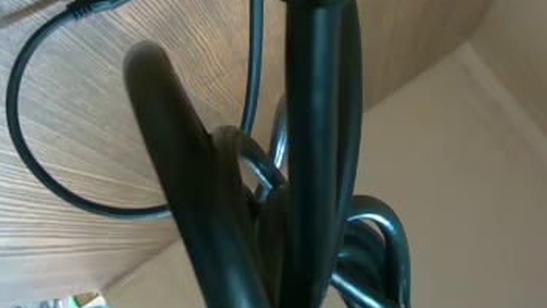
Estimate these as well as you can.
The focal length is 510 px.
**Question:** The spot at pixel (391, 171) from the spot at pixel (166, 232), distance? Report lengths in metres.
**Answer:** Best guess: 0.384 meters.

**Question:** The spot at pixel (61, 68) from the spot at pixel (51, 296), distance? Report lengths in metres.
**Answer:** Best guess: 0.546 meters.

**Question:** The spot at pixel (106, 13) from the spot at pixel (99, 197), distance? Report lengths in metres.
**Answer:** Best guess: 0.267 meters.

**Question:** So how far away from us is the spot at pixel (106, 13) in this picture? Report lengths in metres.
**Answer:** I'd say 0.275 meters.

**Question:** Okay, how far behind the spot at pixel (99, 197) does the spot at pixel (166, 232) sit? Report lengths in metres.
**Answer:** It's 0.296 meters farther away.

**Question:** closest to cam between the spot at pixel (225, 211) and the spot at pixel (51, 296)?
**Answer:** That would be the spot at pixel (225, 211).

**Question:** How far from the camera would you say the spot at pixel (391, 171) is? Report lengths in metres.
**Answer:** Looks like 0.849 meters.

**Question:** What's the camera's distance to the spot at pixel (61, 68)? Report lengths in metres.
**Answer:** The camera is 0.293 meters from the spot at pixel (61, 68).

